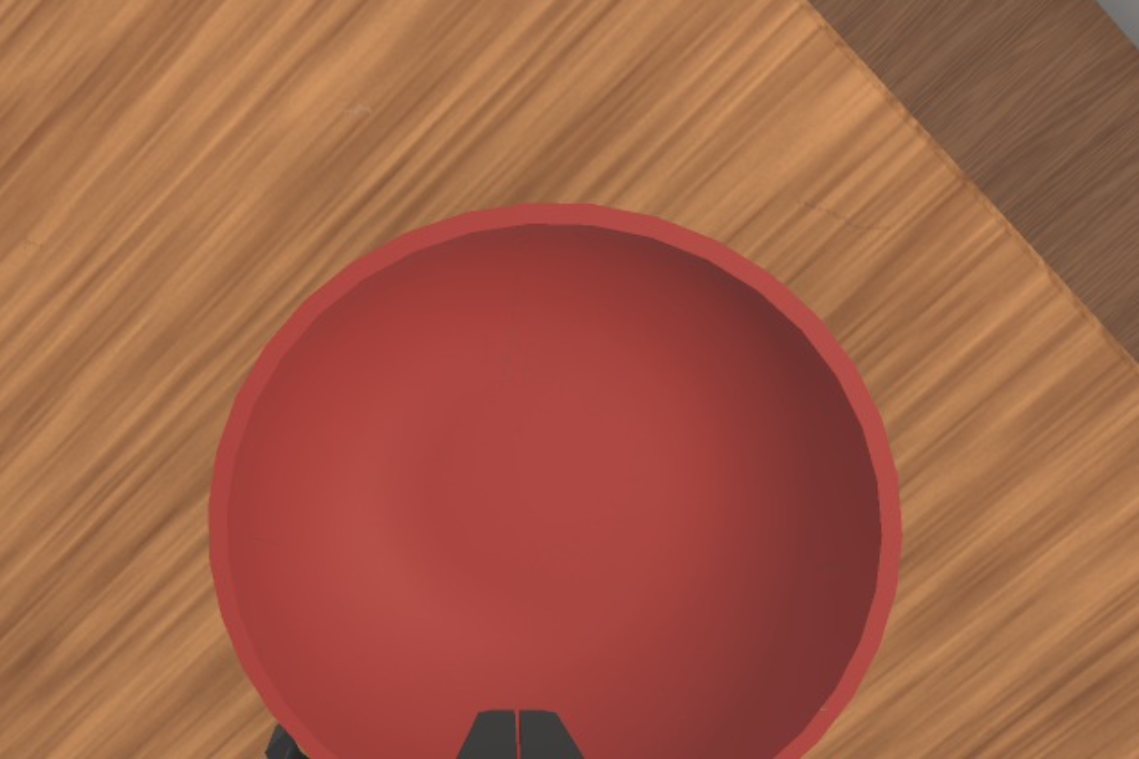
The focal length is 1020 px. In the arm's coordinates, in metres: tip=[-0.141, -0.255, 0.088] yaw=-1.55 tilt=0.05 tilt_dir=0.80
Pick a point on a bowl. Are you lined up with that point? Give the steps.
Bowl: pixel (555, 498)
Going straight down, the gripper lands at: (517, 584)
Offset right in the picture ≈ 0.006 m
Offset up in the picture ≈ 0.016 m
Picture right, in the arm's axes = (cos(yaw), sin(yaw)) = (cos(-1.55), sin(-1.55)) = (0.021, -1.000)
Picture up, in the arm's axes = (-sin(yaw), cos(yaw)) = (1.000, 0.021)
Move = offset right × picture right + offset up × picture up = 0.006 × (0.021, -1.000) + 0.016 × (1.000, 0.021) = (0.016, -0.006) m
Target = tip + move = (-0.141, -0.255) + (0.016, -0.006) = (-0.125, -0.261) m
Length of the move = √(0.016² + (-0.006)²) = 0.017 m
Lined up (within 0.02 m)? 0.017 < 0.02, so yes
